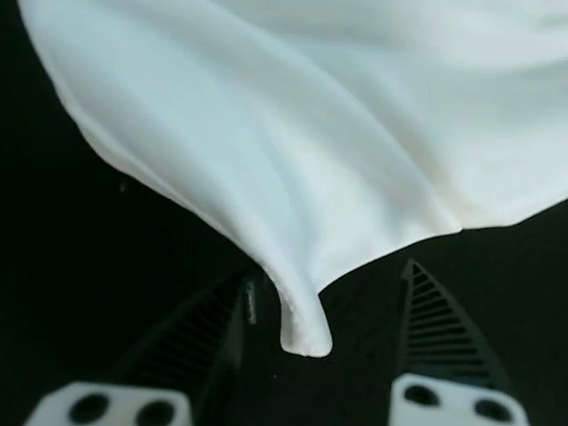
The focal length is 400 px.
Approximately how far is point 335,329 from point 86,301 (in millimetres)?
101

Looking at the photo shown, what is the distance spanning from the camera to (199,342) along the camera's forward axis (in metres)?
0.110

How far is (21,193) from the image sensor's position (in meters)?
0.131

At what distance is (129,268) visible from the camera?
144mm

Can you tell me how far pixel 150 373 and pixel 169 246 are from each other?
1.97 inches

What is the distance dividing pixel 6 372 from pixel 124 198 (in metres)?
0.110

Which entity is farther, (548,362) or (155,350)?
(548,362)

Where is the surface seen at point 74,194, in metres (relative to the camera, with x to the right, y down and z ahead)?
(-0.072, -0.006, 0.131)

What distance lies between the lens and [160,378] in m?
0.097

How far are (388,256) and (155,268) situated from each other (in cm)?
8.9

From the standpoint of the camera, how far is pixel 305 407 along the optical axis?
179 mm

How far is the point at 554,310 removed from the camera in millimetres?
151

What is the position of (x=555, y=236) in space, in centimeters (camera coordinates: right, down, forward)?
(8.9, 0.8, 13.7)

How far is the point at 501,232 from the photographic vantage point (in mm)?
138

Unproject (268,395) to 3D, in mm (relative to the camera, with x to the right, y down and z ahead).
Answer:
(-11, 79, 175)

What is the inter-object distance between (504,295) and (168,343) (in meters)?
0.118

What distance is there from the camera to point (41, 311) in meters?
0.155

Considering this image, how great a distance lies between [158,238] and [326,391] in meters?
0.099

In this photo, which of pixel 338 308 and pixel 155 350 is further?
pixel 338 308

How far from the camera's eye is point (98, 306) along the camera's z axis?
0.153 metres

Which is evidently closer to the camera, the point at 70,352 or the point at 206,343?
the point at 206,343
